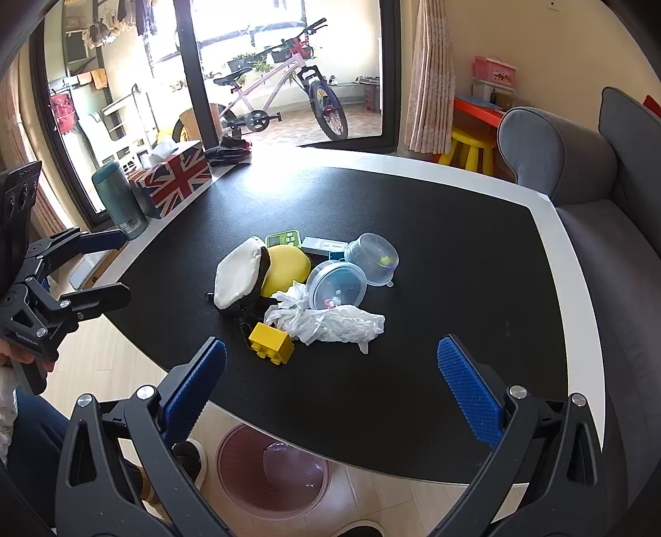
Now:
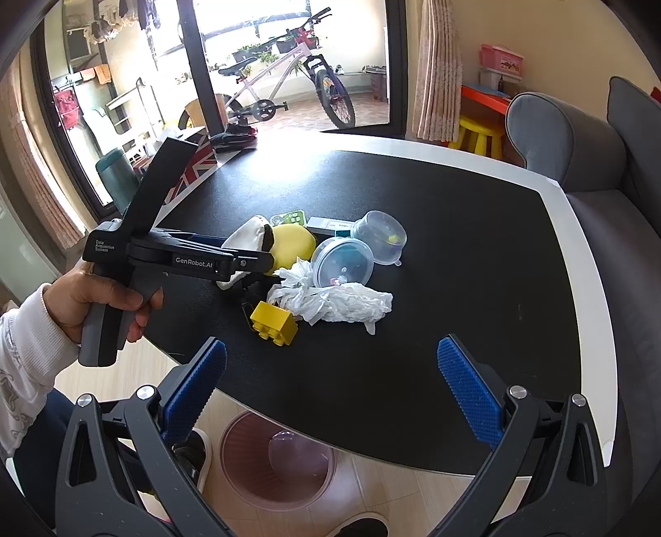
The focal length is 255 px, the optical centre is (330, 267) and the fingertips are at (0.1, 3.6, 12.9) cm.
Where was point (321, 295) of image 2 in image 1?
[316, 318]
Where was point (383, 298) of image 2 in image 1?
[376, 320]
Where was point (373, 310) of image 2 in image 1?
[366, 332]
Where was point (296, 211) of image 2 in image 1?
[291, 230]
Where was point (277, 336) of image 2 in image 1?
[275, 355]
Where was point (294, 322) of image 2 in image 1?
[291, 342]
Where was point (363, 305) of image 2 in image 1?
[357, 327]
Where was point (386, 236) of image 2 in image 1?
[379, 258]
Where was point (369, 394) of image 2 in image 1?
[362, 409]
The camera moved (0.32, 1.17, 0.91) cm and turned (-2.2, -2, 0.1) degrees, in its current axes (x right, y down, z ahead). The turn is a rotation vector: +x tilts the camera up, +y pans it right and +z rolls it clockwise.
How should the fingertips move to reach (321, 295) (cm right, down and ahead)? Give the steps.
Match in image 1: (316, 318)
Lens distortion: small
Without the rotation = (316, 318) rotated by (2.2, 2, -0.1) degrees = (325, 308)
Disparity in y = 308 − 295 = 13 px
Pixels from centre = 308 − 267 = 41 px
Depth = (focal length × move down − pixels from centre × move ahead) ÷ disparity = (255 × 1.17 − 41 × 0.91) ÷ 13 = (298.35 − 37.31) ÷ 13 = 261.04 ÷ 13 = 20.1 cm
Right of the camera = (x − centre x) × depth ÷ focal length = (321 − 330) × 20.1 ÷ 255 = -0.7 cm
Down from the camera = (y − centre y) × depth ÷ focal length = (295 − 267) × 20.1 ÷ 255 = 2.2 cm
From the fingertips = (right, down, depth) − fingertips = (-0.7, 2.2, 20.1) − (0.1, 3.6, 12.9) = (-0.8, -1.4, 7.2) cm
Would closing now pinch that exact spot? no
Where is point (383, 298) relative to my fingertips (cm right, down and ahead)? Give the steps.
Match in image 1: (376, 320)
Lens distortion: too large to triangulate
Depth ≈ 20.6 cm
Right of the camera = (x − centre x) × depth ÷ focal length = (383 − 330) × 20.6 ÷ 255 = 4.3 cm
Down from the camera = (y − centre y) × depth ÷ focal length = (298 − 267) × 20.6 ÷ 255 = 2.5 cm
From the fingertips = (right, down, depth) − fingertips = (4.3, 2.5, 20.6) − (0.1, 3.6, 12.9) = (4.2, -1.1, 7.7) cm
Would closing now pinch that exact spot? no
